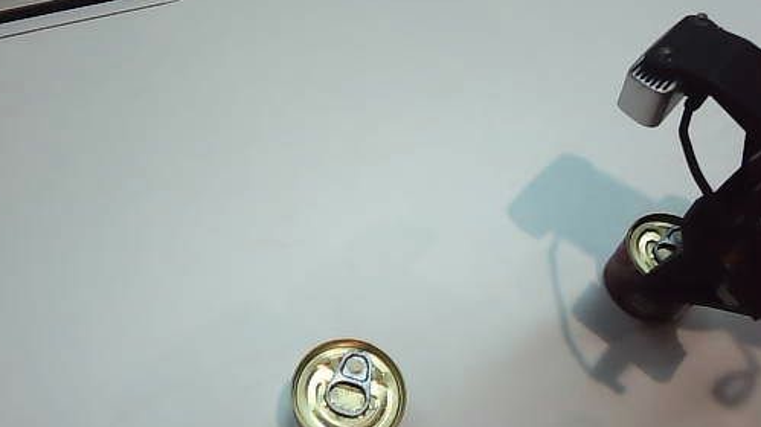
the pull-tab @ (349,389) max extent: 3.2 centimeters
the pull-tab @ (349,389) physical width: 1.9 centimeters
